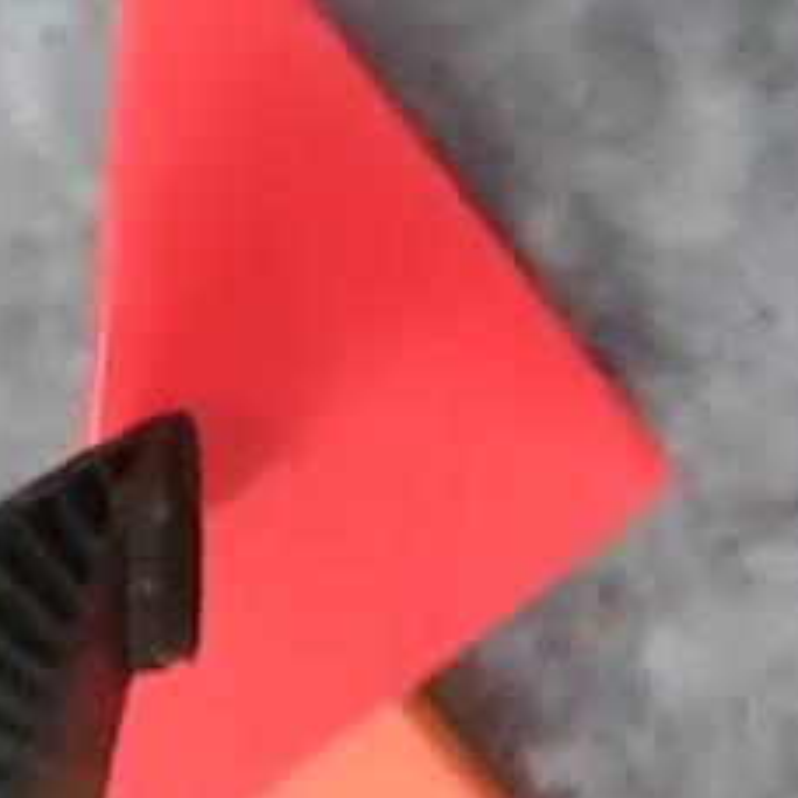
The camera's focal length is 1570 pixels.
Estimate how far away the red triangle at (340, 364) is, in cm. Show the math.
Real size: about 3.9 cm
Edge pixels: (100, 363), (590, 367)
Size in the image = sqrt((590 - 100)^2 + (367 - 363)^2) = 490 px
Distance = focal length * real size / size in the image = 1570 * 3.9 / 490 = 12.5 cm
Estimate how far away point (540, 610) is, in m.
0.142
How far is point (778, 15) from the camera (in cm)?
11.6
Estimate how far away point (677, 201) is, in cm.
12.3
